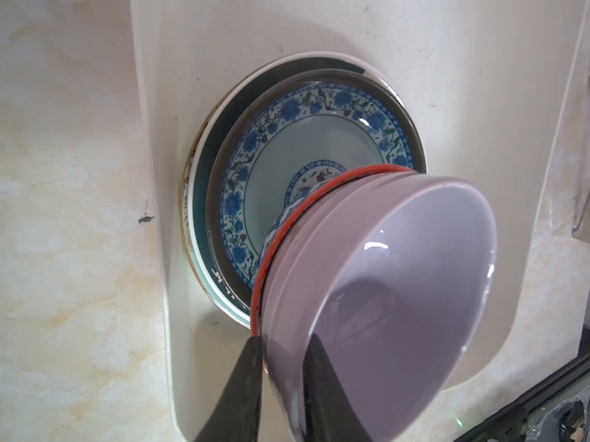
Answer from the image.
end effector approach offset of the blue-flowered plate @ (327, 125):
105 millimeters
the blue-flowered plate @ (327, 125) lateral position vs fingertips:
Right 33 millimeters
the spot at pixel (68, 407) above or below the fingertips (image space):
Below
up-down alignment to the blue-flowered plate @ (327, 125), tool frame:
Up 63 millimeters
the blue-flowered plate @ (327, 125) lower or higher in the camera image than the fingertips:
Higher
